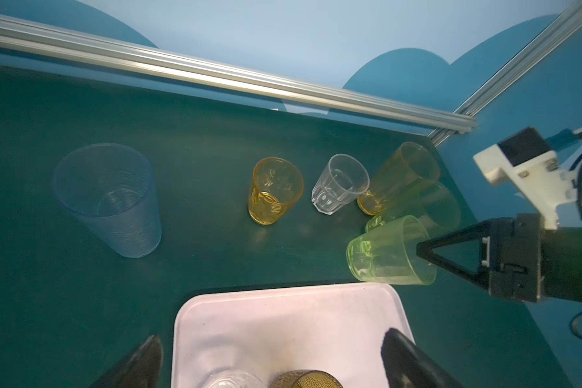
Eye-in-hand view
1. alignment move for the pale blue tumbler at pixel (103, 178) (inches)?
7 to the left, 1 up
2. Is the pale blue tumbler still farther away than 2.9in along the line the tool tip is pointing? (Y/N)
Y.
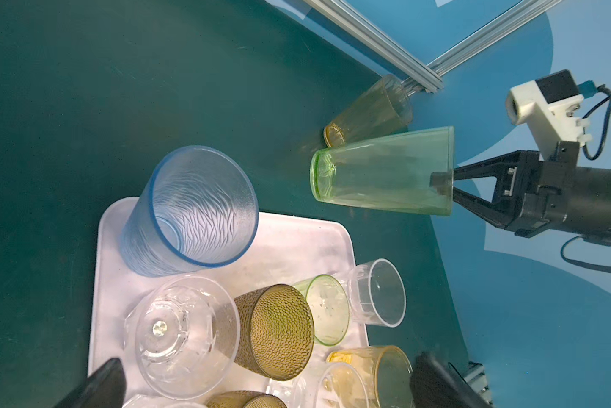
3. Is the pale blue tumbler still farther away than 10in along the line the tool tip is pointing? (Y/N)
N.
